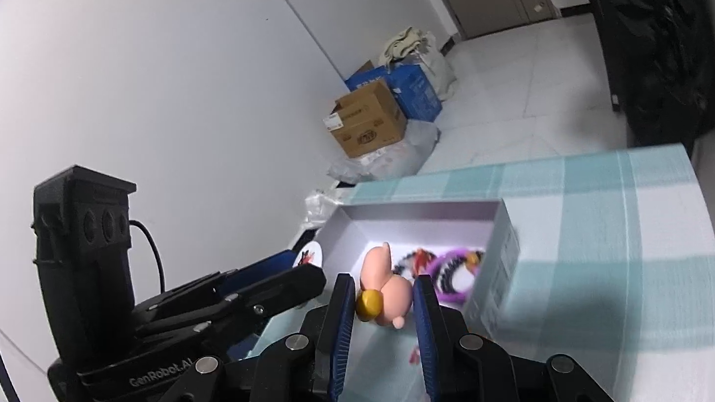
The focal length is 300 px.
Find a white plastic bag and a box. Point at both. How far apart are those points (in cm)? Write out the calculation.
White plastic bag: pixel (405, 157), depth ≈ 113.8 cm
Box: pixel (414, 92), depth ≈ 130.7 cm
Gap across the image ≈ 33.1 cm
Depth gap = 130.7 - 113.8 = 16.9 cm
Straight-line distance = √(gap across the image² + depth gap²) = √(33.1² + 16.9²) = 37.2 cm
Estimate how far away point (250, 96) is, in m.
1.001
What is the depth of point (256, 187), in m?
1.037
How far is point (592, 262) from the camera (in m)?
0.187
